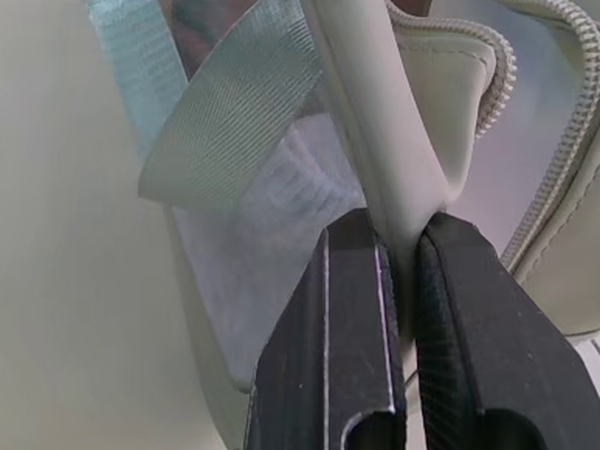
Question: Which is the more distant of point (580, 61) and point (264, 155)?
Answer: point (264, 155)

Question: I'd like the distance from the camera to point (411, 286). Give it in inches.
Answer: around 3.2 in

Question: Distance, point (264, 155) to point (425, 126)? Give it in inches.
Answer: around 1.7 in

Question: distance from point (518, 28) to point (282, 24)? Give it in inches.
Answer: around 1.6 in

